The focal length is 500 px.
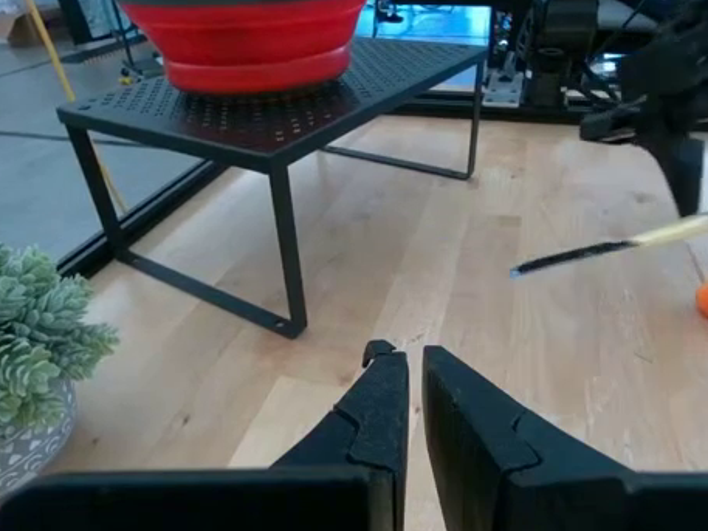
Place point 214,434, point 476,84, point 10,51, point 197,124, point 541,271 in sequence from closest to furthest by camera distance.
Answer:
1. point 214,434
2. point 197,124
3. point 541,271
4. point 476,84
5. point 10,51

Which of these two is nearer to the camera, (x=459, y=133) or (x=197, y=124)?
(x=197, y=124)

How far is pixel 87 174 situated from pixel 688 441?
0.459 m

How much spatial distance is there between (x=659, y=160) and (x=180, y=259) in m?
0.405

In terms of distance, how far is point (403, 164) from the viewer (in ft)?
1.970

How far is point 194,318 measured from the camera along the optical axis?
38.2 centimetres

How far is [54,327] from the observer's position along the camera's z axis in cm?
23.0

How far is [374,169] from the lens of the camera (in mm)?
599

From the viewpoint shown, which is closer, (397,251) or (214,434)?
(214,434)

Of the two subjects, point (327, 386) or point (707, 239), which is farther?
point (707, 239)

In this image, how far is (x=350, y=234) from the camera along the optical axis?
1.560 feet

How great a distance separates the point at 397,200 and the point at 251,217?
0.495 feet

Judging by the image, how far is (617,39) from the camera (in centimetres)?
96.2

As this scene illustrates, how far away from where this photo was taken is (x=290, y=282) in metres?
0.330

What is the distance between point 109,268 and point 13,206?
261.9cm

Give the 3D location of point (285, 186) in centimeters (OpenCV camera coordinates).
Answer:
(-4.0, -4.6, 29.4)

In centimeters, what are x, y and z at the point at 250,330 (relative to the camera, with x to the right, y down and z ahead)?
(-7.5, 4.7, 36.6)

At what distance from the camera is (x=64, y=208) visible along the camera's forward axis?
2.521 meters

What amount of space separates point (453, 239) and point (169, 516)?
1.432 ft

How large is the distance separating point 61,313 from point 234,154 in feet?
0.407

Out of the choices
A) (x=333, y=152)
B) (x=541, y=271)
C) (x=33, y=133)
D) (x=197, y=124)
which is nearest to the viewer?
(x=197, y=124)

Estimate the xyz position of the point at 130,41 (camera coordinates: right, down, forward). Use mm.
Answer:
(-2148, -2164, 4886)

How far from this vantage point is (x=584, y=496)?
1.61 inches
